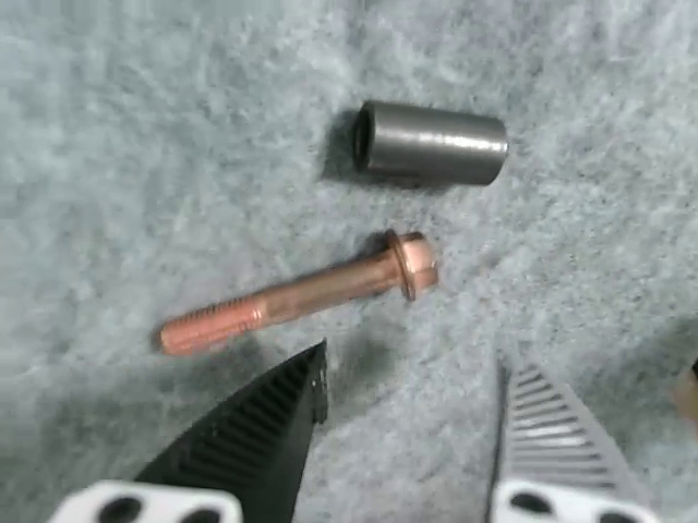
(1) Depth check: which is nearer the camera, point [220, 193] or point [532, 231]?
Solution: Point [220, 193] is closer to the camera.
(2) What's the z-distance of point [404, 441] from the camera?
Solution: Point [404, 441] sits about 167mm away.
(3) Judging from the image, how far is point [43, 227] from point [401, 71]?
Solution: That's roughly 87mm.
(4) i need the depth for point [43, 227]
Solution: It's about 109mm away.
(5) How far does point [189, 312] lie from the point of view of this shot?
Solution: The camera is 127mm from point [189, 312].
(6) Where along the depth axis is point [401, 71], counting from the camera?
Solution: It's 112mm away.
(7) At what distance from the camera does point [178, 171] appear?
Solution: Depth: 110mm.
